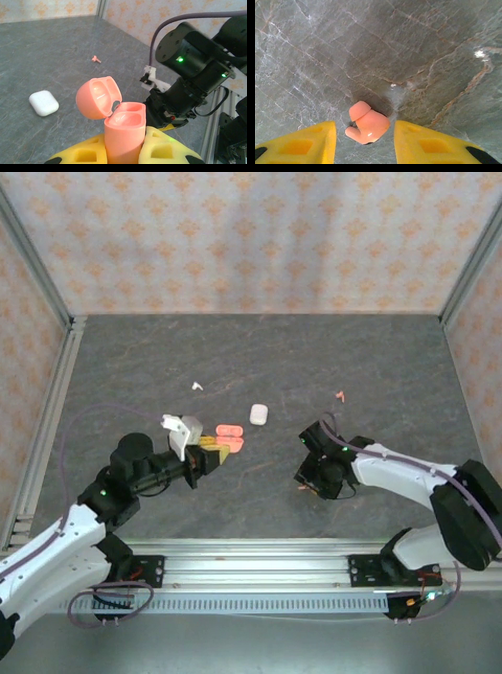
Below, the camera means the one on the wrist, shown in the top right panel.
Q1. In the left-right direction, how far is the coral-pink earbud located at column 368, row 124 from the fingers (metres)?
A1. Right: 0.002 metres

